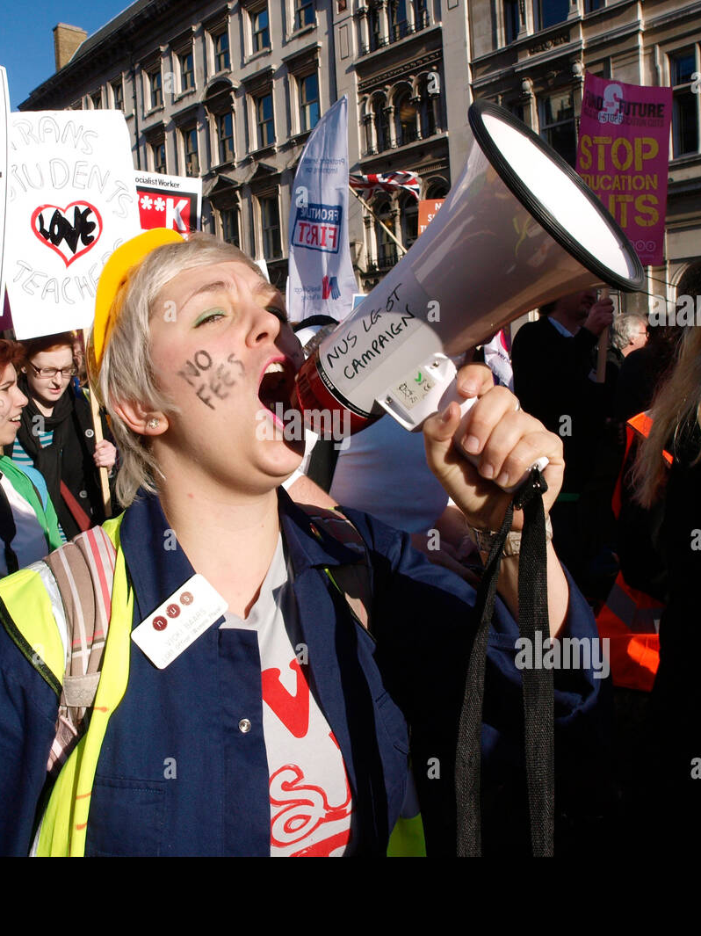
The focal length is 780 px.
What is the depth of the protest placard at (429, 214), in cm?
731.6
